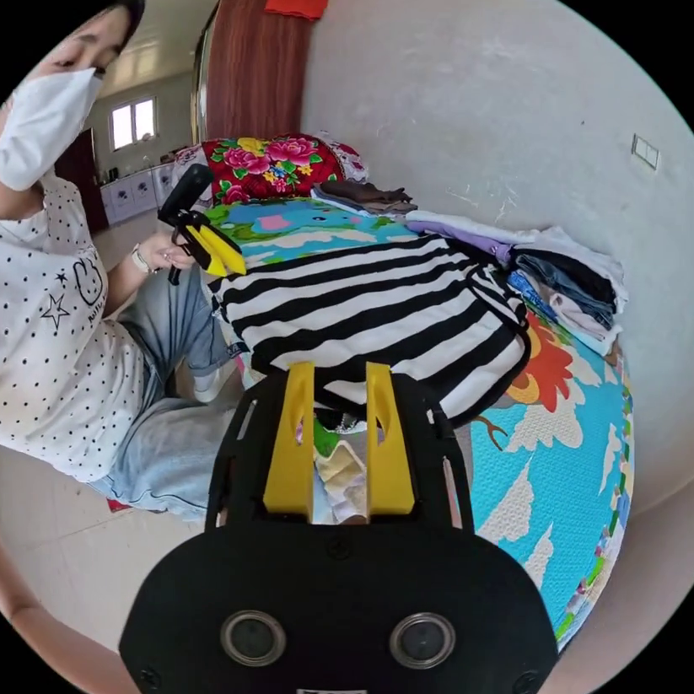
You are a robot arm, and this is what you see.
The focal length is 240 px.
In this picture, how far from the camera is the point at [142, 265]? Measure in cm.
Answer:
34.7 cm
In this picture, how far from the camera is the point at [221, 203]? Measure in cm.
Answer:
81.5 cm
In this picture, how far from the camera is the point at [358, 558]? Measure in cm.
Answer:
3.9 cm
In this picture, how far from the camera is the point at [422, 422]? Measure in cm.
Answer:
8.2 cm
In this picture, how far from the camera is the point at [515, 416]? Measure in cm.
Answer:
25.1 cm
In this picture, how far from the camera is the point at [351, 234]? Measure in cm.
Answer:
67.7 cm
